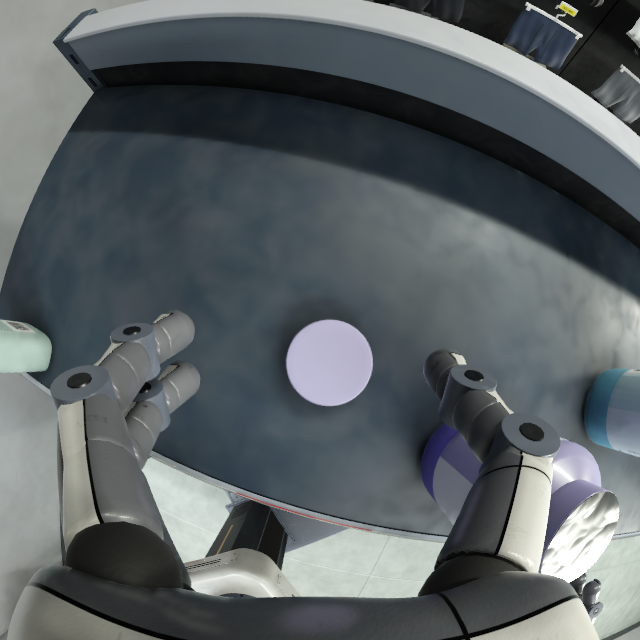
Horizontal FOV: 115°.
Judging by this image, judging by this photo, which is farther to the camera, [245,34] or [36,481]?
[36,481]

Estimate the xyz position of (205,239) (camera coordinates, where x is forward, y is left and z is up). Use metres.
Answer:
(0.248, 0.095, 0.067)

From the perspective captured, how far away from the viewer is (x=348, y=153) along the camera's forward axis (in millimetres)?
255

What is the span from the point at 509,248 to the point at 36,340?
44.8 centimetres

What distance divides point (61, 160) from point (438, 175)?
424mm

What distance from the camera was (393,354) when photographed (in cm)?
23.9

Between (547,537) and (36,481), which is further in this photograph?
(36,481)

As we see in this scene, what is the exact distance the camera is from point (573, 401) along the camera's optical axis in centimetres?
23.3

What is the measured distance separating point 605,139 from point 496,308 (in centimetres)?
18.4

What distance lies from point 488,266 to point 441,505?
0.635 feet

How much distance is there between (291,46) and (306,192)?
0.445ft

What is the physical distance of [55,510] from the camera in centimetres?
133.0

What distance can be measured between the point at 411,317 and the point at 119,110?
1.291ft

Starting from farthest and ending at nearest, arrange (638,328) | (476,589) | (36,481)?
(36,481)
(638,328)
(476,589)

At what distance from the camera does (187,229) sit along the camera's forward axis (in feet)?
0.818

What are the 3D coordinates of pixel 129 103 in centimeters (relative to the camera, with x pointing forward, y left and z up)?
(26.6, 22.4, 25.4)

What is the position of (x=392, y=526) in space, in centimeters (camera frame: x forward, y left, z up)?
(22.5, -6.1, -17.4)

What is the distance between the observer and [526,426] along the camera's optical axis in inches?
2.92

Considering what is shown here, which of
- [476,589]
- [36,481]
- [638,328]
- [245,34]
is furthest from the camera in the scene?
[36,481]

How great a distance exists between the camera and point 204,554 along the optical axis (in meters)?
1.449

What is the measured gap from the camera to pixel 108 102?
26.8cm

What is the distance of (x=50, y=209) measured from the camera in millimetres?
255
